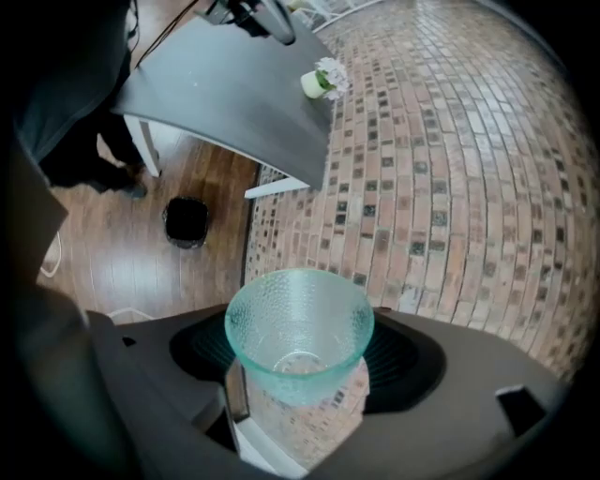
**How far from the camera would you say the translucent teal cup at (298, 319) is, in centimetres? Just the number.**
10

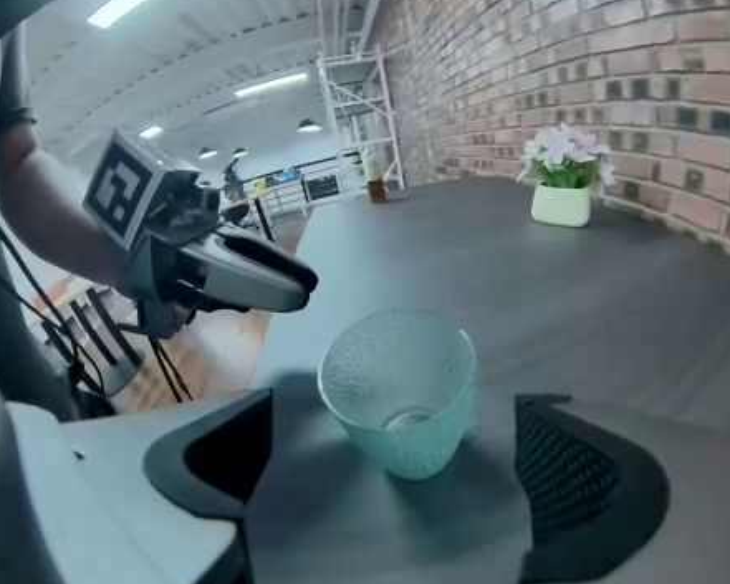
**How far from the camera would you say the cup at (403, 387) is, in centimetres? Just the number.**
17

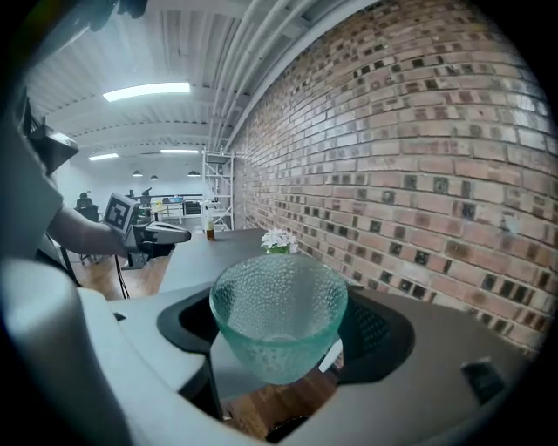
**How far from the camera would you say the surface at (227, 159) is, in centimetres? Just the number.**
263

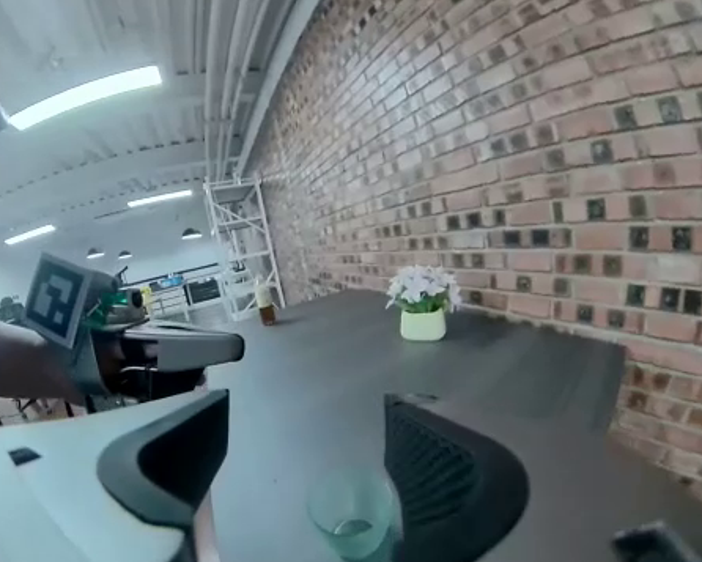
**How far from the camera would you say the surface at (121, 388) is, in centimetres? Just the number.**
13

